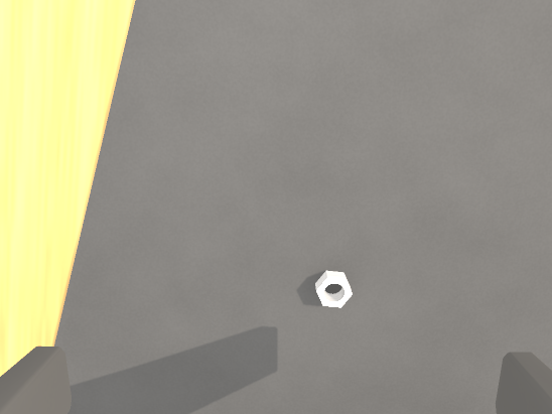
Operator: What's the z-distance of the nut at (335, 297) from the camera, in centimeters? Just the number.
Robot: 15.1
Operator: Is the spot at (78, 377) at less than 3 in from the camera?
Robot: No.
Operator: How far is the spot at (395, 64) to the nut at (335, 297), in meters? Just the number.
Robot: 0.071
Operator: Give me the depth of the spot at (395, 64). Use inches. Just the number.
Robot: 5.2
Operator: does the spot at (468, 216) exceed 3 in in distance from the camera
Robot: Yes.
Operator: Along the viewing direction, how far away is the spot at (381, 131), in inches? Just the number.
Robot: 5.4
